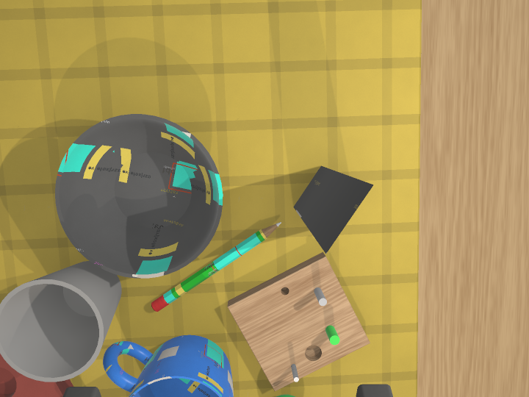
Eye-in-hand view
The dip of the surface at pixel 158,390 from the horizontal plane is 0 deg.
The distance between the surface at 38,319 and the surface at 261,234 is 17.6cm.
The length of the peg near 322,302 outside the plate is 2.4cm.
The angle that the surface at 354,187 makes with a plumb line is 0 deg.
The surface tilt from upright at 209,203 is 30 deg.
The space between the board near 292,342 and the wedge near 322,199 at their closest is 2.1cm.
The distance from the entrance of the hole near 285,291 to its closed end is 1.3cm.
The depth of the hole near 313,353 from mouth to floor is 0.7cm.
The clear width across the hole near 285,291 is 0.7cm.
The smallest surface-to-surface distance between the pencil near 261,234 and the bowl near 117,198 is 3.2cm.
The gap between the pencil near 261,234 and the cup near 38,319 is 2.5cm.
